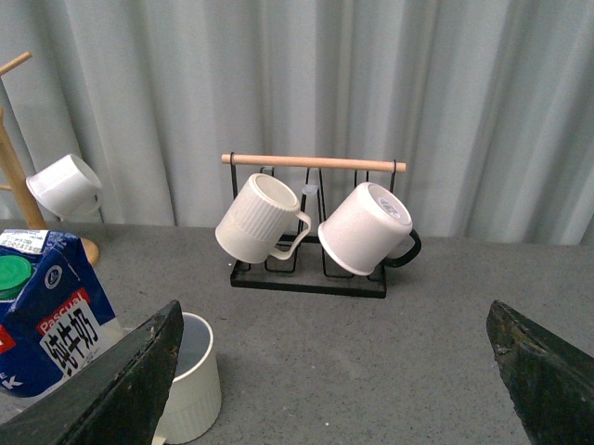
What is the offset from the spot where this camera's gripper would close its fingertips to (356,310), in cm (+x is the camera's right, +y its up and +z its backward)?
(7.3, -9.0, -40.1)

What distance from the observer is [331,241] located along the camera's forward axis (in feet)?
1.518

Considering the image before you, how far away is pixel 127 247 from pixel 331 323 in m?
0.383

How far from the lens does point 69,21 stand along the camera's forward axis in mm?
524

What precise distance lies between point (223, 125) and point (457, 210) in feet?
1.400

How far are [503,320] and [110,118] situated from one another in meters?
0.629

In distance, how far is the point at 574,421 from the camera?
71mm

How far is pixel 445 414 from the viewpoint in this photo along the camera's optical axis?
37.0cm

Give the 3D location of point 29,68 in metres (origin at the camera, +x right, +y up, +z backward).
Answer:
(-0.405, 0.240, -0.553)

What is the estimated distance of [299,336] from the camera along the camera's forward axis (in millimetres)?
460

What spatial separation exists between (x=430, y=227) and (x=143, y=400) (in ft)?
2.192

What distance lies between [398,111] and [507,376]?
54.5cm

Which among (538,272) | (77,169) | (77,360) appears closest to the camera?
(77,360)

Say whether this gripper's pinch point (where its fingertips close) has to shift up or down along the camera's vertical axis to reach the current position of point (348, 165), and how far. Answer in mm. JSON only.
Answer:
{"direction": "up", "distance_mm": 105}

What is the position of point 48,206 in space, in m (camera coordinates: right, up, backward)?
(-0.346, 0.029, -0.510)

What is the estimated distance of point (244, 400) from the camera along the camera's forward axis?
38.4 centimetres

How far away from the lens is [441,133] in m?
0.603

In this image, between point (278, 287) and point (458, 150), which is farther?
point (458, 150)

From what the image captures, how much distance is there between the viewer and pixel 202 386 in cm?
32.3

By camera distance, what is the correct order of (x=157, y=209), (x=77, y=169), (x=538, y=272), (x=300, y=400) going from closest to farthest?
(x=300, y=400) < (x=77, y=169) < (x=538, y=272) < (x=157, y=209)

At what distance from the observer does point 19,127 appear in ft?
1.972

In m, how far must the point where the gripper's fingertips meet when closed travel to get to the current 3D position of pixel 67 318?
0.210

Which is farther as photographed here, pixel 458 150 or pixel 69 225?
pixel 69 225

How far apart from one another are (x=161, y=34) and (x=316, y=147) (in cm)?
28.4

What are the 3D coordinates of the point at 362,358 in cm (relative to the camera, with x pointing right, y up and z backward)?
(7.6, -15.4, -43.0)

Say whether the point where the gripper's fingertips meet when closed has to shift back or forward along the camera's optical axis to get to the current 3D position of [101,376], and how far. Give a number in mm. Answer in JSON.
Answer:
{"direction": "back", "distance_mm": 31}

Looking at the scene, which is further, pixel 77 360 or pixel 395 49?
pixel 395 49
